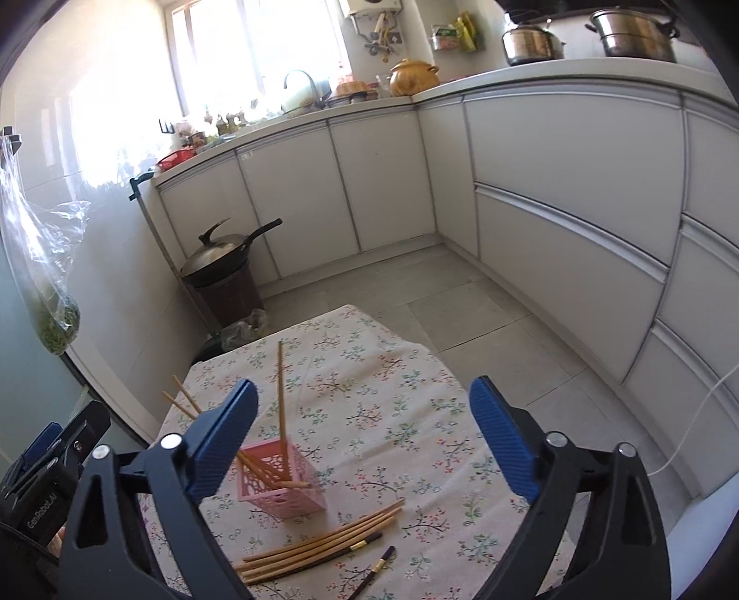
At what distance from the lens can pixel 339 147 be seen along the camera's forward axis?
1084 mm

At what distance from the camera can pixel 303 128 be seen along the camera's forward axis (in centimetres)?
100.7

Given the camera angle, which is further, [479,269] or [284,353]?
[479,269]

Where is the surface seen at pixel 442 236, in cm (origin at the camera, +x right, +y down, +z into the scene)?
(40.7, -36.4, 143.1)

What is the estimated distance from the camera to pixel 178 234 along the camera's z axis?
42.52 inches

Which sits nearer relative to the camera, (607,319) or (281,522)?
(281,522)

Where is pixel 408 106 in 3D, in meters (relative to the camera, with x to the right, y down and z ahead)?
(0.194, -0.889, 1.039)

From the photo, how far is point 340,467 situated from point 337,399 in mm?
130

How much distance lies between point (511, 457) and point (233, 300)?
1126 millimetres

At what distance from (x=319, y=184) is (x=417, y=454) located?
3.678 feet

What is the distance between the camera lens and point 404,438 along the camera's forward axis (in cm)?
38.0

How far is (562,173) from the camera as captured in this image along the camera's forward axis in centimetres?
49.8

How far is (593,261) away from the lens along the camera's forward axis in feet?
1.642

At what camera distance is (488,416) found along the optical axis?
9.3 centimetres

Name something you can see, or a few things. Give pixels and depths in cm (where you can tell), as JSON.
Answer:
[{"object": "pink lattice holder", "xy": [280, 483]}, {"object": "floral tablecloth", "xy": [393, 416], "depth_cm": 41.6}]

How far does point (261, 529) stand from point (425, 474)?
0.245m

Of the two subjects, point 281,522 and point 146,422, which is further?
point 146,422

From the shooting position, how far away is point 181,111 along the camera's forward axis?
1.233 meters
